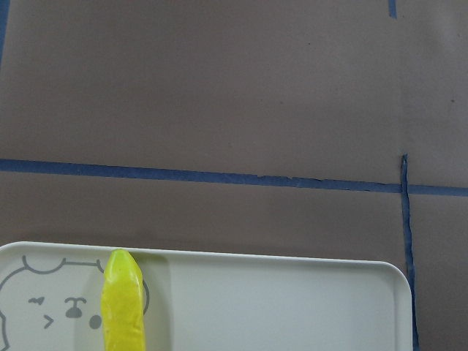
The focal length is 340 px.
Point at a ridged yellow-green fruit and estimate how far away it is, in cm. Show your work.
Position in the image: (122, 290)
Endpoints: (101, 301), (143, 299)
Apparent size = √((143 − 101)² + (301 − 299)²) = 42 px
Actual size ≈ 3.0 cm
Distance = focal length × actual size ÷ apparent size = 340 × 3.0 ÷ 42 = 24.3 cm
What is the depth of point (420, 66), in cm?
40.3
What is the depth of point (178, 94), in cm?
32.4
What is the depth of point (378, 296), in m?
0.339
